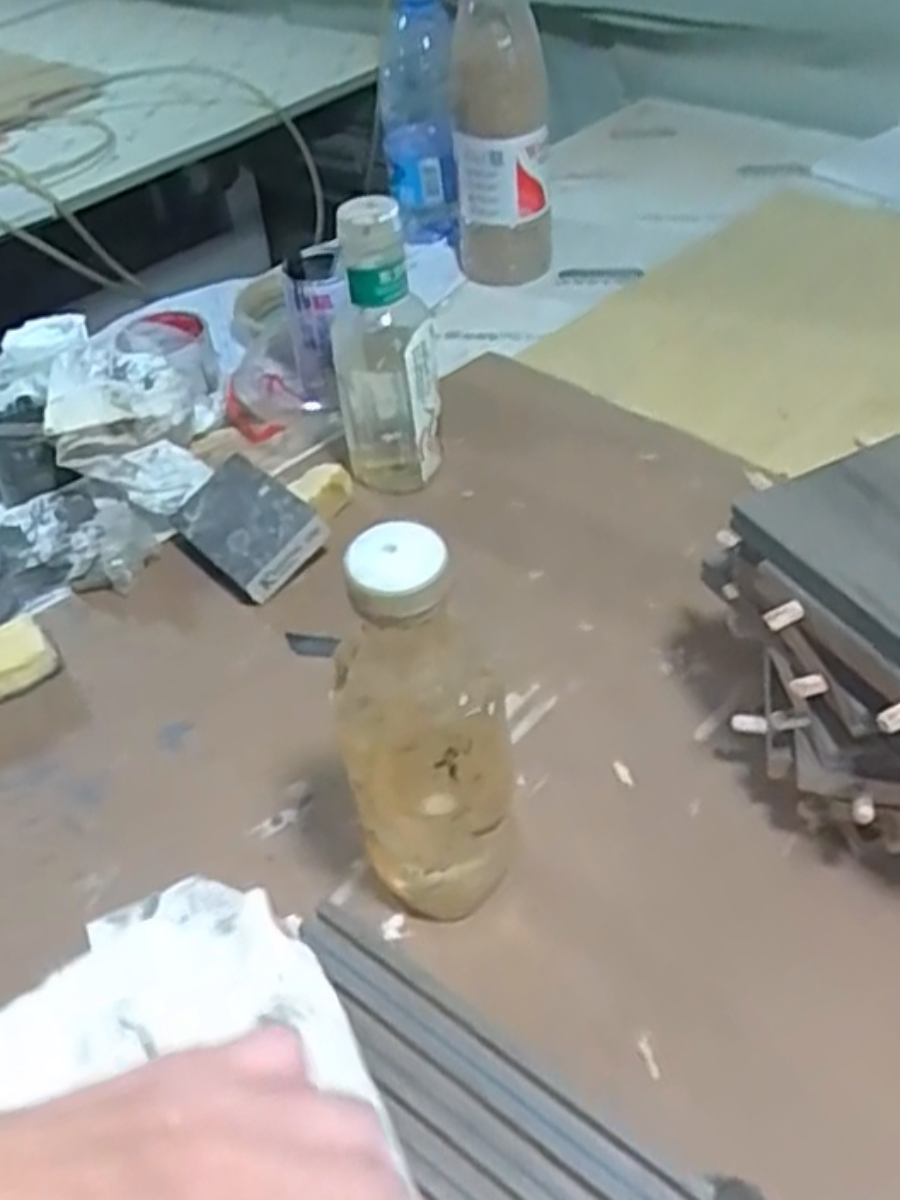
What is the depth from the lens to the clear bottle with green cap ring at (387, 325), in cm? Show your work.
Edges: (364, 196), (400, 492)
Real size parallel to the image plane ≈ 20.2 cm
Size in the image = √((400 - 364)² + (492 - 196)²) = 298 px
Focal length ≈ 1070 px
Depth = focal length × real size / size in the image = 1070 × 20.2 / 298 = 72.5 cm
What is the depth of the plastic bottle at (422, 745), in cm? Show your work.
Edges: (389, 522), (452, 921)
Real size parallel to the image plane ≈ 17.1 cm
Size in the image = √((452 - 389)² + (921 - 522)²) = 404 px
Depth = focal length × real size / size in the image = 1070 × 17.1 / 404 = 45.3 cm
